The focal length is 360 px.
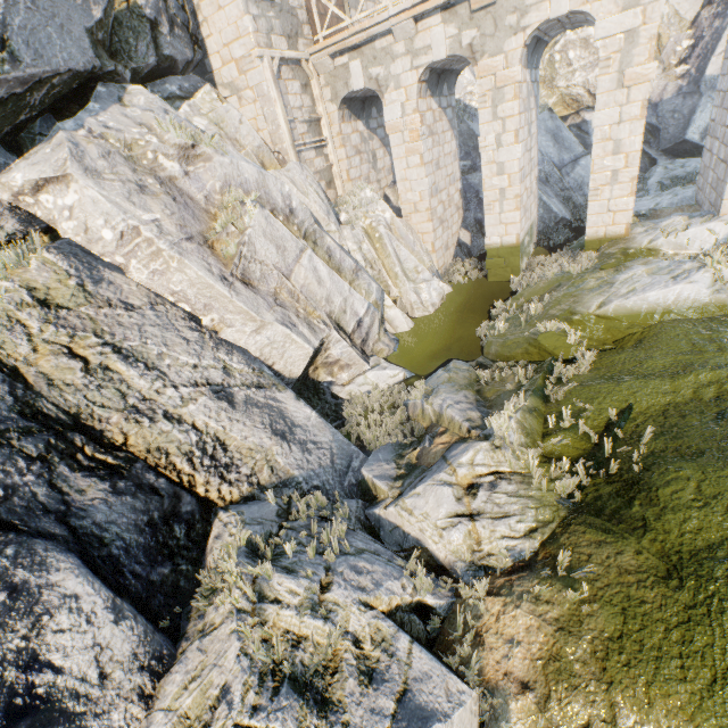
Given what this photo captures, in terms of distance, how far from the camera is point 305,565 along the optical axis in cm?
445

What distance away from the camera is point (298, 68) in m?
11.9

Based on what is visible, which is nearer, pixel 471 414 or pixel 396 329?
pixel 471 414

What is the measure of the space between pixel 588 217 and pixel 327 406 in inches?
380

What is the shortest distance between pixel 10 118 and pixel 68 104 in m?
1.61

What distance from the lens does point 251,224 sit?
785 centimetres

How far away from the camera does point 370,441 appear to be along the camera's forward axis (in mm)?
8094

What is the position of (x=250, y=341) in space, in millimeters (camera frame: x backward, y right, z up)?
(-7652, -2379, 466)

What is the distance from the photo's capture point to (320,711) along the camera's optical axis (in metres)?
3.29

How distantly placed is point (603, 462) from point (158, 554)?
6299mm

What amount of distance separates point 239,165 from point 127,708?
9.36m

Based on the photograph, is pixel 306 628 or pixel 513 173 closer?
pixel 306 628

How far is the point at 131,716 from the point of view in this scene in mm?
3342

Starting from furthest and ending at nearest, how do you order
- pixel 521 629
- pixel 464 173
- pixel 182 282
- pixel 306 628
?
pixel 464 173 > pixel 182 282 > pixel 521 629 > pixel 306 628

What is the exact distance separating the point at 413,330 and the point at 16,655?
1053 centimetres

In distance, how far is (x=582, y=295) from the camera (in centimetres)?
826

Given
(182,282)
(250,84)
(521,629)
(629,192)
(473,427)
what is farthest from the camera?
(250,84)

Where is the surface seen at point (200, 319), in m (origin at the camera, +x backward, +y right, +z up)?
(-7.39, -3.31, 0.91)

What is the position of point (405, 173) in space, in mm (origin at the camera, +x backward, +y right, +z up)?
(-12828, 1463, 6715)

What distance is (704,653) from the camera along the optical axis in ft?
11.2

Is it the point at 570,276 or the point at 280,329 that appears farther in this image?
the point at 570,276

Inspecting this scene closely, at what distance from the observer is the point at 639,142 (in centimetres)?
955

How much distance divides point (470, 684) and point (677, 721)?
182 centimetres
